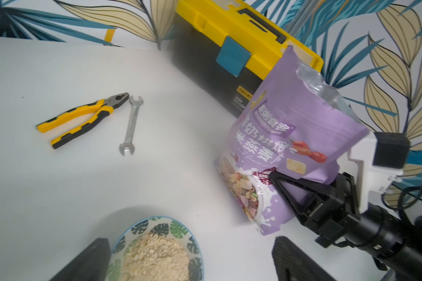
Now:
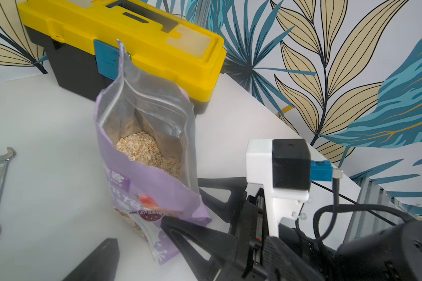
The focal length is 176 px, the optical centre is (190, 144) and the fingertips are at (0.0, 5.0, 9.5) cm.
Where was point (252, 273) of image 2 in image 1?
[344, 219]
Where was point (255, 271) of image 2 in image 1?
[347, 218]
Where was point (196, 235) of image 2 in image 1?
[303, 182]
